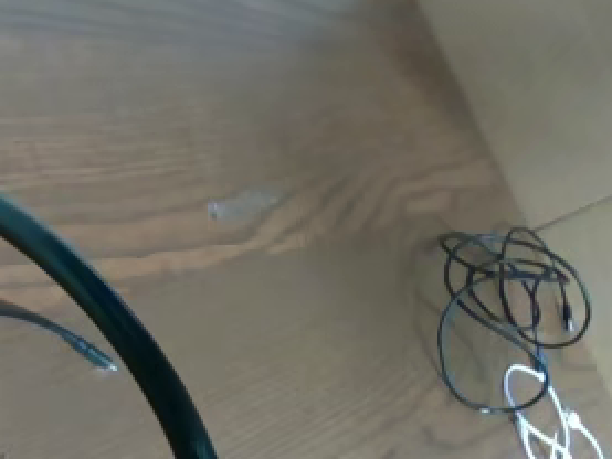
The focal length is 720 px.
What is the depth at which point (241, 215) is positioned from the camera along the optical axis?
0.563 m

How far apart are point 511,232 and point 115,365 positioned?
61.7 cm

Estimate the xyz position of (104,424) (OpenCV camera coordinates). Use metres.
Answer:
(-0.116, 0.113, 0.397)

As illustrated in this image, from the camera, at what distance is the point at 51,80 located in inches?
18.88

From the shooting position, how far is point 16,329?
0.383 meters

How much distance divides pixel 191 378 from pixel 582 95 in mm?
648

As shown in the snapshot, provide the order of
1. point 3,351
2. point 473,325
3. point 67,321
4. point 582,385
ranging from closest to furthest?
point 3,351, point 67,321, point 473,325, point 582,385

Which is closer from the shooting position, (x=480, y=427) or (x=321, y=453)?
(x=321, y=453)

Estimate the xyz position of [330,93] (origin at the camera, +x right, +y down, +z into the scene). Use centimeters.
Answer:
(2.2, -13.4, 73.9)

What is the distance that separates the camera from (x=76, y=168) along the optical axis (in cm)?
46.3

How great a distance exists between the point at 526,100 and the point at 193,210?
564 mm

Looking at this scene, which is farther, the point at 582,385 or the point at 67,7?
the point at 582,385

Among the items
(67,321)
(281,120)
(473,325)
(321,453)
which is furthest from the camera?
(473,325)

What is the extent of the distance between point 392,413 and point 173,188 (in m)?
0.258

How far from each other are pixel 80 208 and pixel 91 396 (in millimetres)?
124

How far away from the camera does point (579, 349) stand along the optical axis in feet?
3.006

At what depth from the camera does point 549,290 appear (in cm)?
92.2

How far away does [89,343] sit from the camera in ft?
1.355

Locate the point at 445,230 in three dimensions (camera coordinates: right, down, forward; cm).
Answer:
(14.6, 0.3, 79.2)

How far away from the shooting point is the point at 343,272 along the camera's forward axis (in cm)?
62.7

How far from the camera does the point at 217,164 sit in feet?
1.861

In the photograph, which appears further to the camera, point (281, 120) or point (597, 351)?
point (597, 351)

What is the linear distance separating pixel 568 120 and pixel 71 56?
630mm
